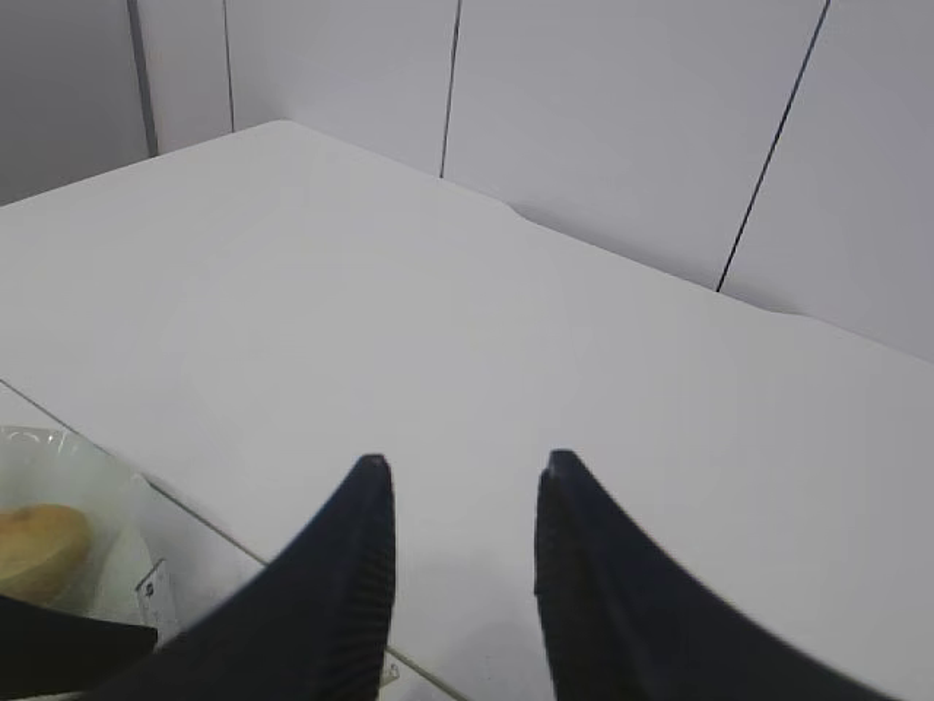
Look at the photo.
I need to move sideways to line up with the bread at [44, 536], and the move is 229 millimetres to the left.
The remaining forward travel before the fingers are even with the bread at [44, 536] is 223 millimetres.
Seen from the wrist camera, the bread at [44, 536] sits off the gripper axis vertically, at 201 millimetres down.
